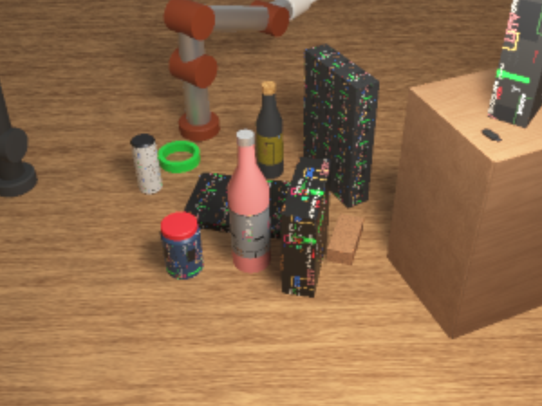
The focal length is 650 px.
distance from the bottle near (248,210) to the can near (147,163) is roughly 345 mm
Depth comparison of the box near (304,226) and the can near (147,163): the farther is the can.
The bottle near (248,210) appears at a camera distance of 1175 mm.
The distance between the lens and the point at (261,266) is 1275 mm.
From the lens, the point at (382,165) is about 1542 mm away.
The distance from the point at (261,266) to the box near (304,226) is 196 mm.
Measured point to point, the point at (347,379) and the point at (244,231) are 324 mm apart.
